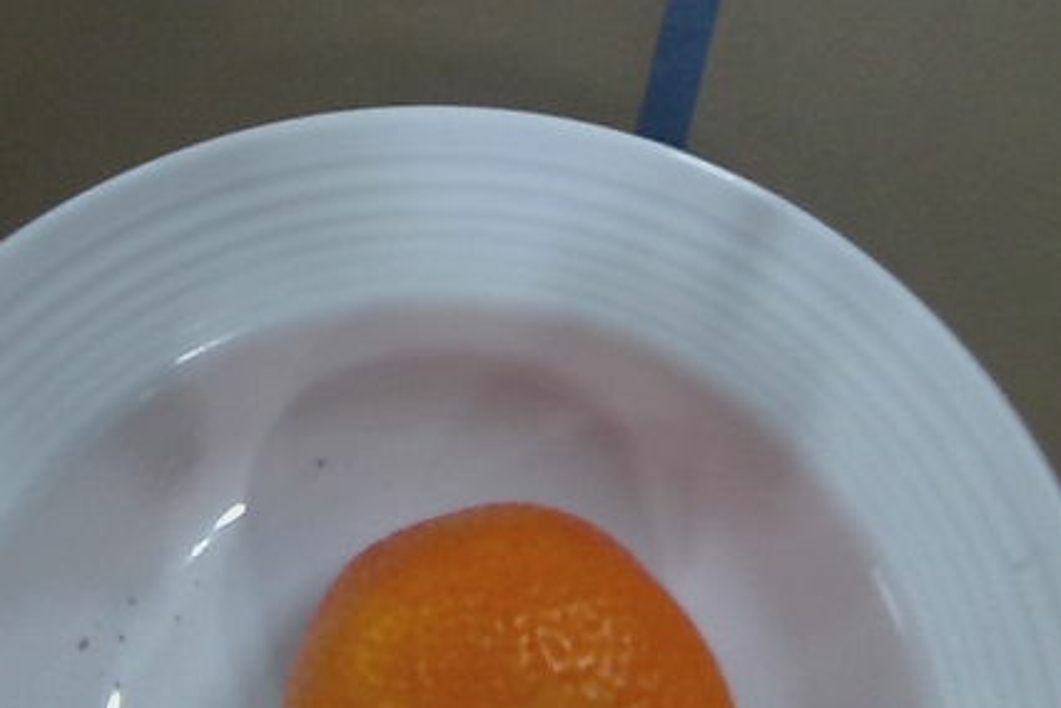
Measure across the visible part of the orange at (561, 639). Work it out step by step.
Physical size ≈ 5.8 cm
Edges: (305, 639), (701, 639)
Apparent size = 701 - 305 = 396 px
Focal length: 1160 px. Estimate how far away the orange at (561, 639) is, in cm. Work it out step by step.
Depth = focal length * physical size / apparent size = 1160 * 5.8 / 396 = 17.0 cm
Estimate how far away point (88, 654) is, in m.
0.185
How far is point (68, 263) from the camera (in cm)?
17.4
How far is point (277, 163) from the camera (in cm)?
17.8
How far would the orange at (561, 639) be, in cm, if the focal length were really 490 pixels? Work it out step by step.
Depth = focal length * physical size / apparent size = 490 * 5.8 / 396 = 7.2 cm
